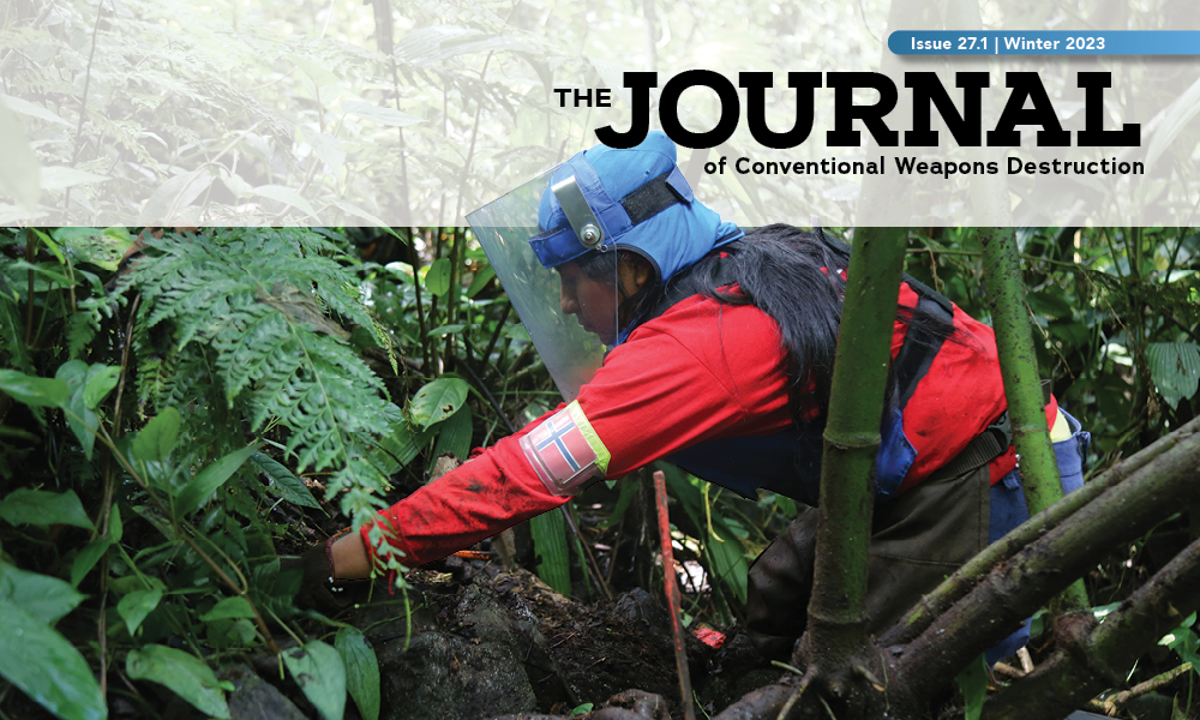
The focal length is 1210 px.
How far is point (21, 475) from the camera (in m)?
1.247
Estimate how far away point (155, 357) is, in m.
1.244
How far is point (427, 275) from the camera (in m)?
2.176
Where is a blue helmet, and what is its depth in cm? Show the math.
Position in the image: (628, 210)
Opposite edges: (541, 201), (741, 229)
Size in the image = √((741 - 541)² + (229 - 201)²) = 202 px
True size ≈ 28.7 cm
Distance from the camera = focal length · true size / size in the image = 1210 · 28.7 / 202 = 171.9 cm
